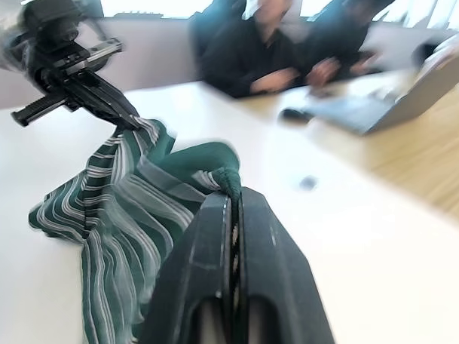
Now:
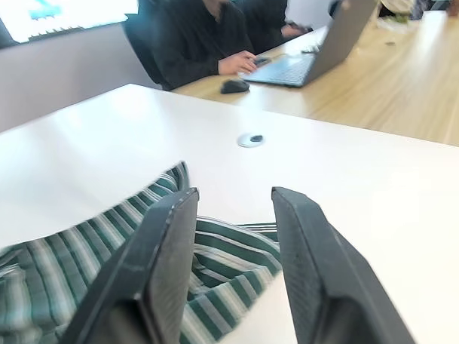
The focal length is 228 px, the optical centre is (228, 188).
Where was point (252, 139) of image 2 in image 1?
[305, 180]
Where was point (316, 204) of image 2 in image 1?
on the gripper
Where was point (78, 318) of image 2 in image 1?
on the gripper
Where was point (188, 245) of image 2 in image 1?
on the gripper
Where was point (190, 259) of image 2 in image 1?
on the gripper
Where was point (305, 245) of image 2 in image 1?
on the gripper
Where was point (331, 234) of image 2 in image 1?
on the gripper
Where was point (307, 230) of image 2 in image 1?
on the gripper
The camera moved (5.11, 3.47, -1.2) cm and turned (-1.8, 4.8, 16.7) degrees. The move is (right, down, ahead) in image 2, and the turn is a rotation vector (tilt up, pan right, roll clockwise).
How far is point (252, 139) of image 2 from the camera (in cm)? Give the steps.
In image 1: (305, 180)
Lens distortion: small
Without the rotation = (305, 180) rotated by (1.8, -4.8, -16.7) degrees = (278, 155)
Shift in x = 278 − 252 = 26 px
Pixels from centre = 278 − 228 = 50 px
Depth = (focal length × move right − pixels from centre × move ahead) ÷ shift = (228 × 5.11 − 50 × (-1.2)) ÷ 26 = (1165.08 − (-60)) ÷ 26 = 1225.08 ÷ 26 = 47.1 cm
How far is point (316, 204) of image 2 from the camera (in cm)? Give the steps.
In image 1: it moves with the camera, so can't triangulate
Estimated depth ≈ 7.4 cm
